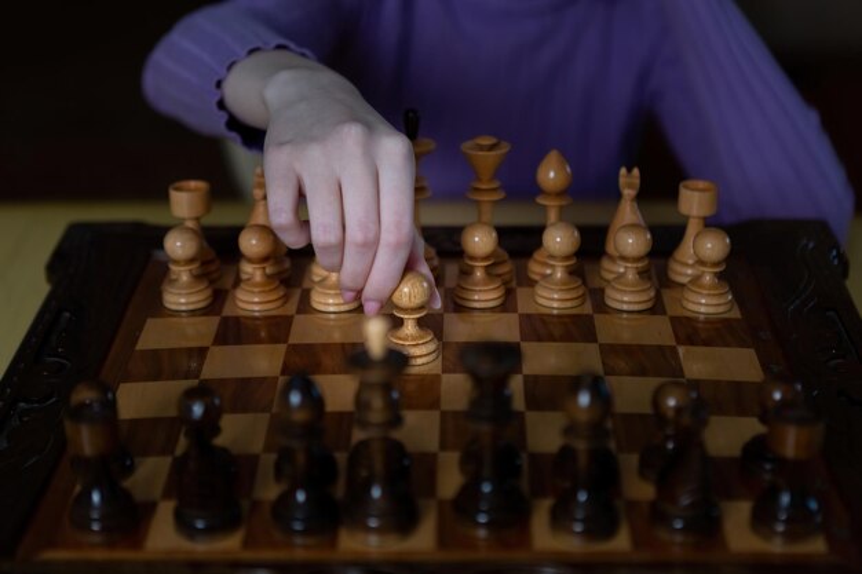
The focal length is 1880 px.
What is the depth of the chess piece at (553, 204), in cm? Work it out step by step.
Endpoints: (553, 149), (541, 278)
True size: about 7.4 cm
Size in the image = sqrt((553 - 541)^2 + (278 - 149)^2) = 130 px
Depth = focal length * true size / size in the image = 1880 * 7.4 / 130 = 107.0 cm
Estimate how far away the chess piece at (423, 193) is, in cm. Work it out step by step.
Endpoints: (415, 109), (436, 280)
True size: about 9.7 cm
Size in the image = sqrt((436 - 415)^2 + (280 - 109)^2) = 172 px
Depth = focal length * true size / size in the image = 1880 * 9.7 / 172 = 106.0 cm
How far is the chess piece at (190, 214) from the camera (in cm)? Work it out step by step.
Endpoints: (199, 179), (212, 282)
True size: about 5.9 cm
Size in the image = sqrt((212 - 199)^2 + (282 - 179)^2) = 104 px
Depth = focal length * true size / size in the image = 1880 * 5.9 / 104 = 106.7 cm
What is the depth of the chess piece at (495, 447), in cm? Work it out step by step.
Endpoints: (490, 341), (490, 531)
True size: about 8.6 cm
Size in the image = 531 - 341 = 190 px
Depth = focal length * true size / size in the image = 1880 * 8.6 / 190 = 85.1 cm
